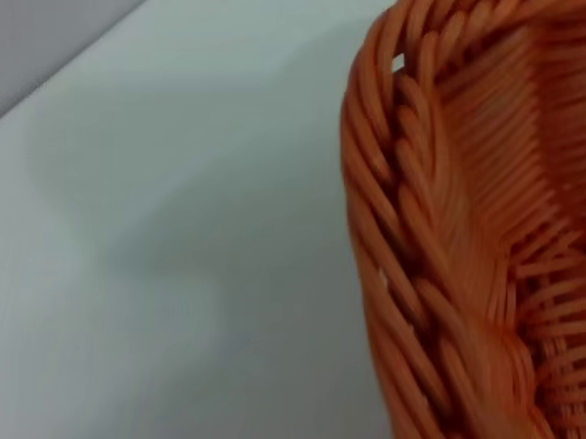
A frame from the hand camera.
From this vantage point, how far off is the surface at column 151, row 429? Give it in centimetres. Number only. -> 26.9
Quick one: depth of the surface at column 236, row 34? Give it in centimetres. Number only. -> 29.7
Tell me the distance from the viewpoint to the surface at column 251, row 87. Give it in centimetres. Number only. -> 29.2
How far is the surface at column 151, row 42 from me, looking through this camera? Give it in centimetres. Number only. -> 29.8
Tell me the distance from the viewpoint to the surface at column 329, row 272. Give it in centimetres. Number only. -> 27.6
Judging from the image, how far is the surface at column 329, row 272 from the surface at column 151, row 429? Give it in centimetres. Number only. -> 6.3
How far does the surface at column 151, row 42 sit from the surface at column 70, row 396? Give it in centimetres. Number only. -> 10.5
